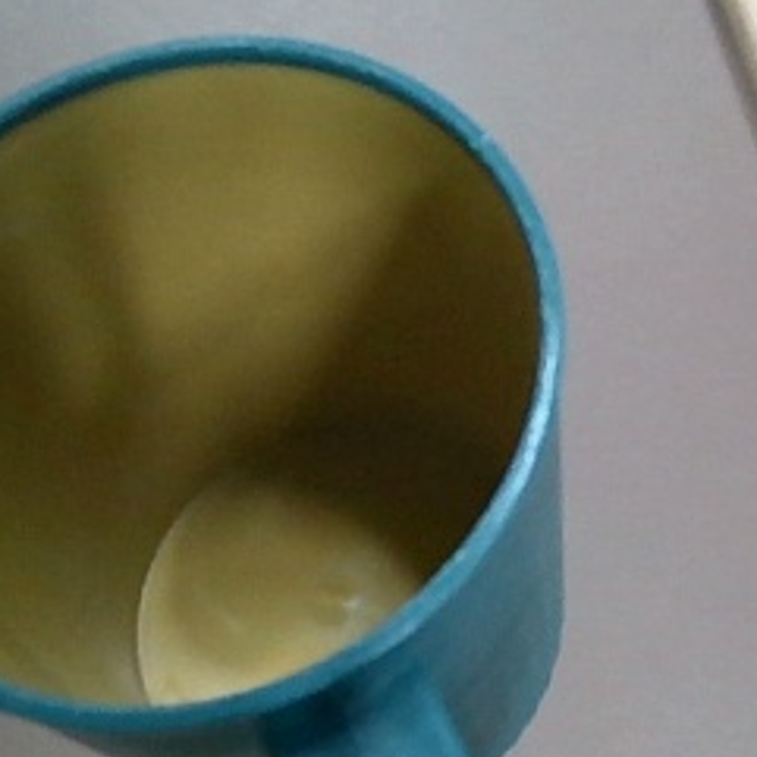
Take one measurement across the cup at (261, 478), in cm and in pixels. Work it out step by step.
Actual span ≈ 7.5 cm
Opposite edges: (83, 740), (490, 143)
Apparent span = sqrt((490 - 83)^2 + (740 - 143)^2) = 723 px
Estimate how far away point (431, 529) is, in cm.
21.5
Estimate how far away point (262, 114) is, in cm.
15.1
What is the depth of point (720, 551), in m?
0.353
